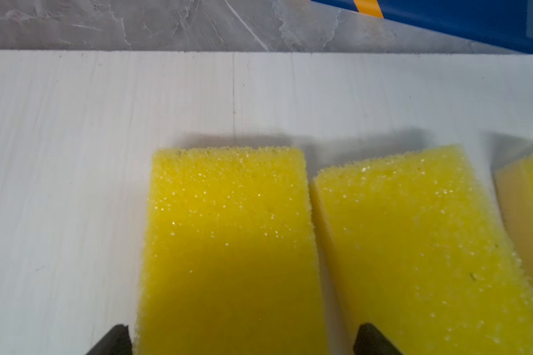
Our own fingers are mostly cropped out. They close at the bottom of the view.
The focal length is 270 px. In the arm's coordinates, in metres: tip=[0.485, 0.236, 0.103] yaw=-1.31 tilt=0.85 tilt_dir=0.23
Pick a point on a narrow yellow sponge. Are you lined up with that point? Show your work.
Narrow yellow sponge: pixel (428, 277)
Spot straight below the gripper: (242, 332)
Error right in the picture: about 0.070 m
Error up in the picture: about 0.019 m
Picture right, in the arm's axes = (cos(yaw), sin(yaw)) = (cos(-1.31), sin(-1.31)) = (0.258, -0.966)
Picture up, in the arm's axes = (-sin(yaw), cos(yaw)) = (0.966, 0.258)
Move = error right * picture right + error up * picture up = 0.070 * (0.258, -0.966) + 0.019 * (0.966, 0.258) = (0.036, -0.063) m
New position = tip + move = (0.485, 0.236) + (0.036, -0.063) = (0.521, 0.173) m
Length of the move = sqrt(0.036^2 + (-0.063)^2) = 0.073 m
Lined up (within 0.02 m)? 0.073 >= 0.02, so no
